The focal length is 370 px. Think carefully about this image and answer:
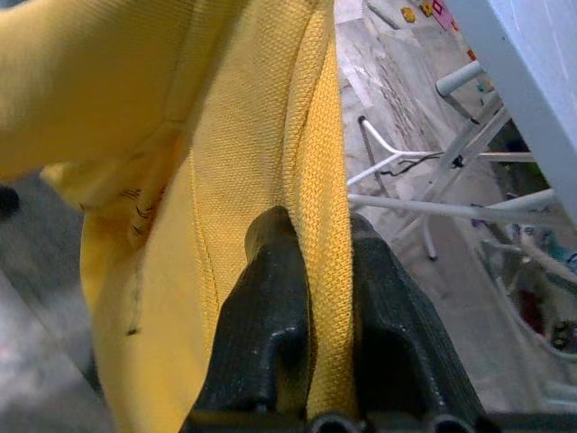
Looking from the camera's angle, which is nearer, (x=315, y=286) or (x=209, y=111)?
(x=315, y=286)

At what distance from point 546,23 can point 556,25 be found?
37mm

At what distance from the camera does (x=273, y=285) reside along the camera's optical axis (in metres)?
0.06

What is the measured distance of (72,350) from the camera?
0.72 meters

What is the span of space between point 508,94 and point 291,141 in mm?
480

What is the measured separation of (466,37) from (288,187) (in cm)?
49.1

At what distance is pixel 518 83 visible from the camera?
0.44 meters

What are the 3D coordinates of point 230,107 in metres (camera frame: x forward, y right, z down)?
(0.104, -0.016, -0.030)

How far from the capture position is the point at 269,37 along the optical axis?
78mm

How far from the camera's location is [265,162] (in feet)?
0.30

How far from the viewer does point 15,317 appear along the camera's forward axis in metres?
0.69

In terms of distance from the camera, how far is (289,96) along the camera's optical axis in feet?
0.24

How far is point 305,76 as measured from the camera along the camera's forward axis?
7.1cm

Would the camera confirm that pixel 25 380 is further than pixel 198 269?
Yes

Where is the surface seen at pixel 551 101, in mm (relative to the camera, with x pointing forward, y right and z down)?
(427, 309, -129)

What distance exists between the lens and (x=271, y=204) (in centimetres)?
9.2

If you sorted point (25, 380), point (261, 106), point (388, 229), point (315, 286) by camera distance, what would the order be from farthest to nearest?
point (388, 229), point (25, 380), point (261, 106), point (315, 286)

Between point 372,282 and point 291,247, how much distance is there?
0.02 m

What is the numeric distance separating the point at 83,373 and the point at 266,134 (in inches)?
31.90

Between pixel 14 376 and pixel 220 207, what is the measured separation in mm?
792

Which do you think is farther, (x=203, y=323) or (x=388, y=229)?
(x=388, y=229)

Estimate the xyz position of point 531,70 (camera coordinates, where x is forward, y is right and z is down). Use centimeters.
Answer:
(42.6, 28.6, -16.5)

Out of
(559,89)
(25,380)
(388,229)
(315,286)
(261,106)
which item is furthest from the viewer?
(388,229)
